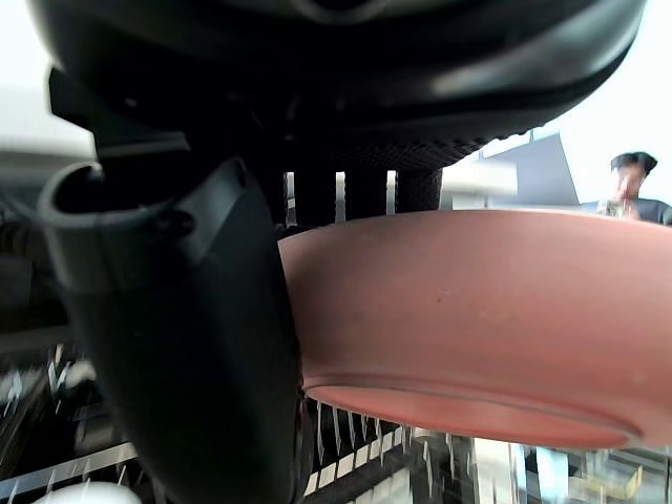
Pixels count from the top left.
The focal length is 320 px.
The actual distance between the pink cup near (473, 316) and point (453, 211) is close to 2.5 centimeters.
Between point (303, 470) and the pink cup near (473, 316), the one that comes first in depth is the pink cup near (473, 316).
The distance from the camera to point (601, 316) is 6.4 centimeters.
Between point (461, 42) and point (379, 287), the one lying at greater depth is point (379, 287).
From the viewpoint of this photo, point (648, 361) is 6.2 centimeters away.
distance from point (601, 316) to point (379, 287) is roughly 4.4 centimeters
